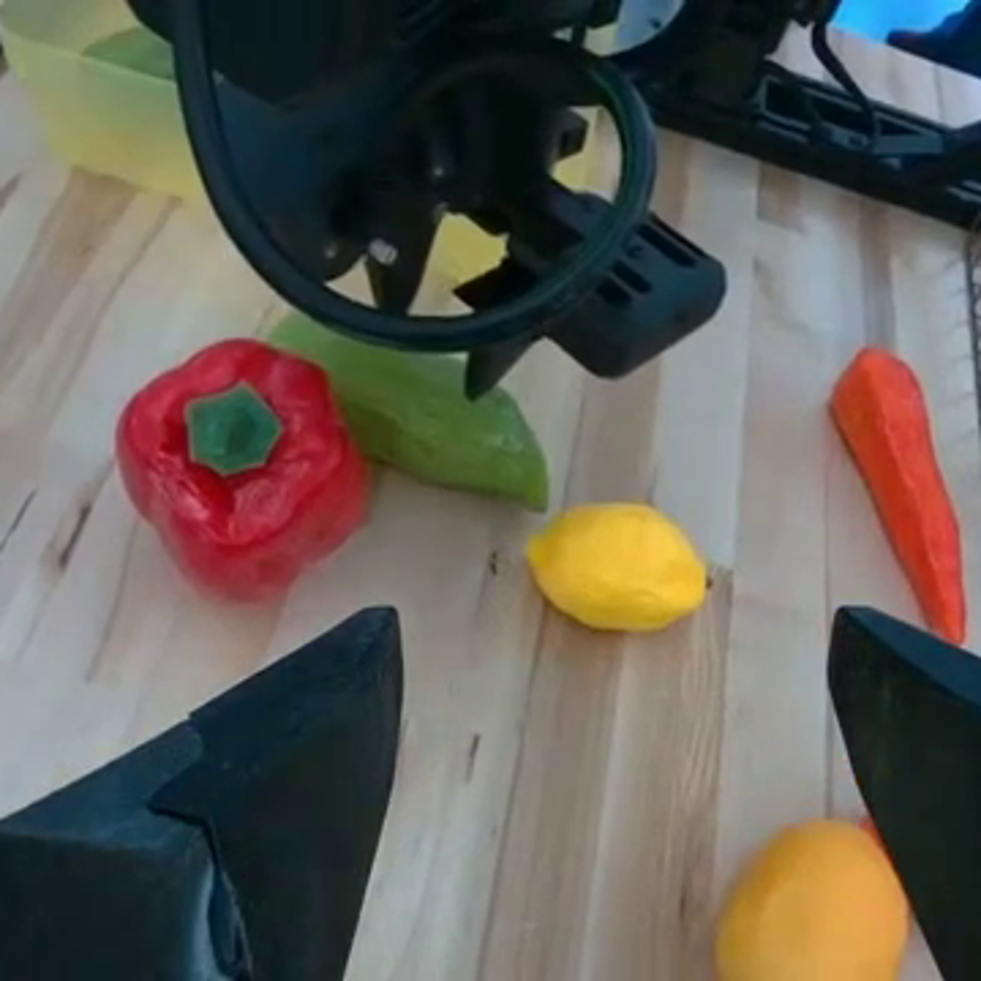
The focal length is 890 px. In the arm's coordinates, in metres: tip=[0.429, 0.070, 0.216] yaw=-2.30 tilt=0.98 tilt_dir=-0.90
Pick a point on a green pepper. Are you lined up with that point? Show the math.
Green pepper: at (453, 440)
Spot straight below the gripper: (409, 934)
Gap right in the picture ≈ 0.000 m
Gap up in the picture ≈ 0.174 m
Picture right, in the arm's axes = (cos(yaw), sin(yaw)) = (cos(-2.30), sin(-2.30)) = (-0.666, -0.746)
Picture up, in the arm's axes = (-sin(yaw), cos(yaw)) = (0.746, -0.666)
Move = gap right · picture right + gap up · picture up = 0.000 · (-0.666, -0.746) + 0.174 · (0.746, -0.666) = (0.130, -0.116) m
Goal = tip + move = (0.429, 0.070) + (0.130, -0.116) = (0.559, -0.046) m
Distance to move = √(0.130² + (-0.116)²) = 0.174 m
Lined up (within 0.02 m)? 0.174 ≥ 0.02, so no
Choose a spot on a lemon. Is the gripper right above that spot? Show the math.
Lemon: at (617, 562)
Spot straight below the gripper: (409, 934)
Gap right in the picture ≈ 0.061 m
Gap up in the picture ≈ 0.119 m
Picture right, in the arm's axes = (cos(yaw), sin(yaw)) = (cos(-2.30), sin(-2.30)) = (-0.666, -0.746)
Picture up, in the arm's axes = (-sin(yaw), cos(yaw)) = (0.746, -0.666)
Move = gap right · picture right + gap up · picture up = 0.061 · (-0.666, -0.746) + 0.119 · (0.746, -0.666) = (0.048, -0.125) m
Goal = tip + move = (0.429, 0.070) + (0.048, -0.125) = (0.477, -0.055) m
Distance to move = √(0.048² + (-0.125)²) = 0.134 m
Lined up (within 0.02 m)? 0.134 ≥ 0.02, so no
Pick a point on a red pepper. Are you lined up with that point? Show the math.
Red pepper: at (241, 464)
Spot straight below the gripper: (409, 934)
Gap right in the picture ≈ -0.071 m
Gap up in the picture ≈ 0.118 m
Picture right, in the arm's axes = (cos(yaw), sin(yaw)) = (cos(-2.30), sin(-2.30)) = (-0.666, -0.746)
Picture up, in the arm's axes = (-sin(yaw), cos(yaw)) = (0.746, -0.666)
Move = gap right · picture right + gap up · picture up = -0.071 · (-0.666, -0.746) + 0.118 · (0.746, -0.666) = (0.135, -0.026) m
Goal = tip + move = (0.429, 0.070) + (0.135, -0.026) = (0.564, 0.044) m
Distance to move = √(0.135² + (-0.026)²) = 0.137 m
Lined up (within 0.02 m)? 0.137 ≥ 0.02, so no
